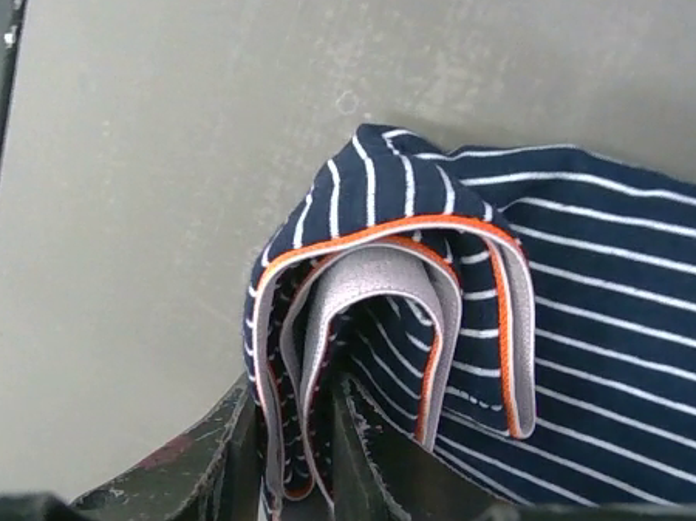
Operator: What's the z-distance of point (565,110) from the camera in centimetres? A rough figure will do.
Robot: 13 centimeters
Operator: Range to point (562,360) in centimetres? A rough figure will do.
Robot: 13 centimeters
Operator: I need to know if point (283,251) is closer than 20 centimeters to the camera.
Robot: yep
Operator: Say the depth of point (639,345). In centimetres, please. A rough figure will do.
Robot: 13 centimeters
Operator: the depth at point (523,172) in centimetres? A rough figure will do.
Robot: 13 centimeters
